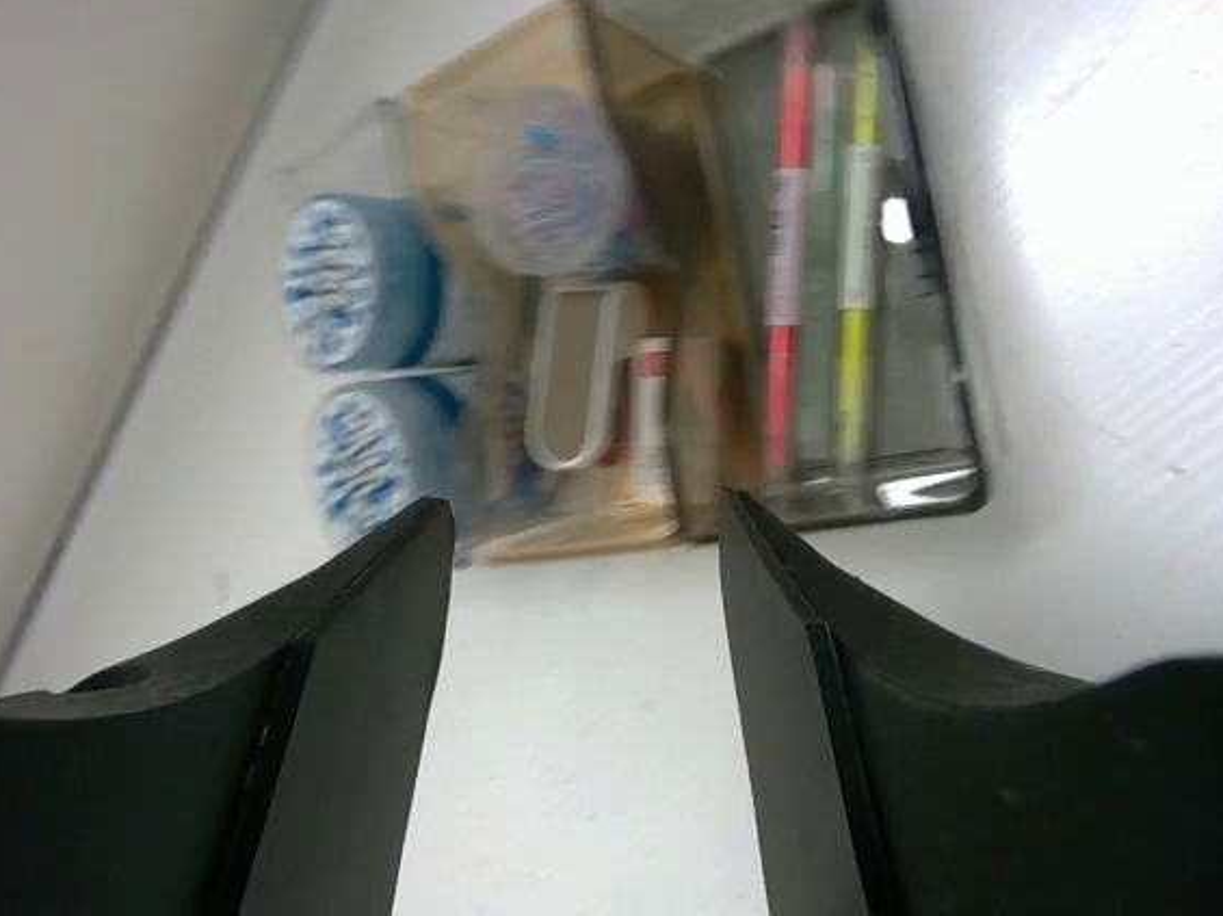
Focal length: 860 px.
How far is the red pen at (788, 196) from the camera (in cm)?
27.5
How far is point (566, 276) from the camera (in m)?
0.276
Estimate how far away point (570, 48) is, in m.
0.250
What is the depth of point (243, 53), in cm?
43.0
